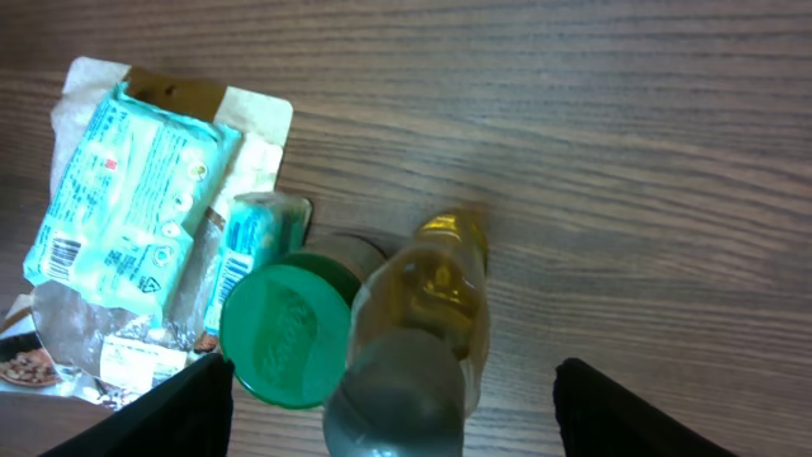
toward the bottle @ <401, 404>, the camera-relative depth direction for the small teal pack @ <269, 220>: closer
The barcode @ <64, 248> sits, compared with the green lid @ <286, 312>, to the left in the photo.
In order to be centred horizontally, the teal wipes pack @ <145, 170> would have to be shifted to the right.
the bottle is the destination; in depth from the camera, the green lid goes closer
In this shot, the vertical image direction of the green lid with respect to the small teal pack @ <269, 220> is down.
